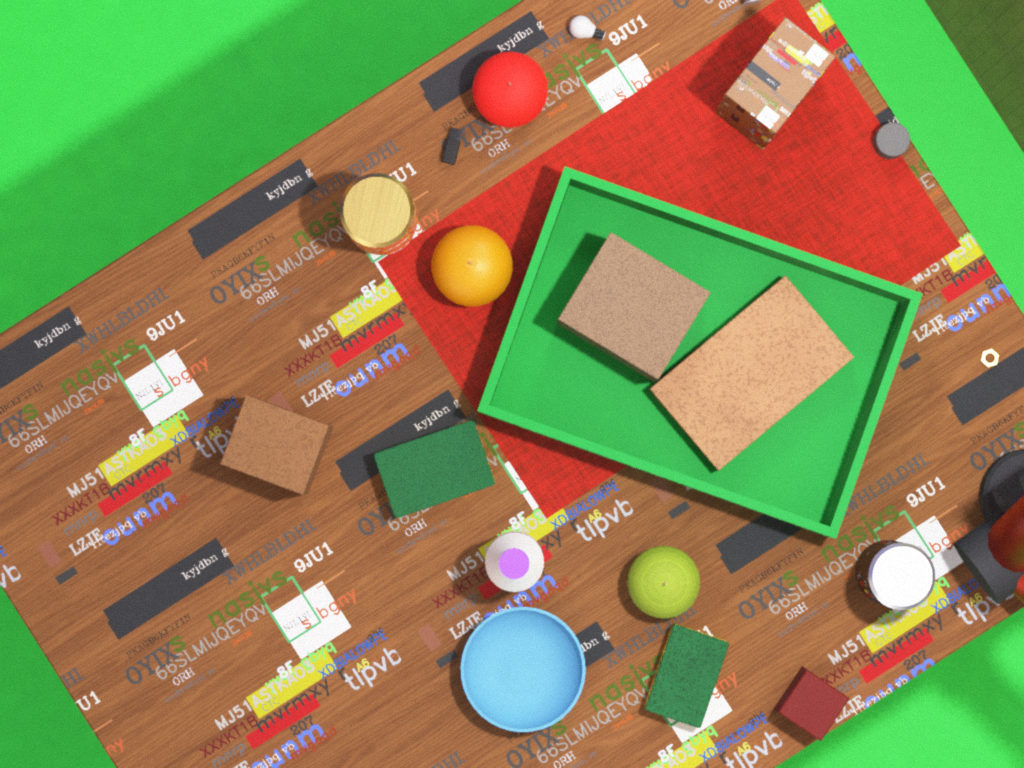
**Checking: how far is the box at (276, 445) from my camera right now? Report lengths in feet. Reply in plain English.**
Roughly 9.6 ft from the viewpoint.

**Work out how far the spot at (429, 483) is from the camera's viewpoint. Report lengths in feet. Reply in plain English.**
That's 9.7 ft.

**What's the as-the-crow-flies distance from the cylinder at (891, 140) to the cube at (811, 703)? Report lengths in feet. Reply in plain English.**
Roughly 1.9 ft.

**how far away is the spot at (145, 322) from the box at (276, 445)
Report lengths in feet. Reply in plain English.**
They're about 0.7 ft apart.

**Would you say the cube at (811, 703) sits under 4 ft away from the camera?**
No

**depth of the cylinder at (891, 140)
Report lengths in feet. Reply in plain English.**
Looks like 9.8 ft.

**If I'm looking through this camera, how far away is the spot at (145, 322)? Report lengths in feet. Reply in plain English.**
It's roughly 9.9 ft from the lens.

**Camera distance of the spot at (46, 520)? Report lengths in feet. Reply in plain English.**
About 9.8 ft.

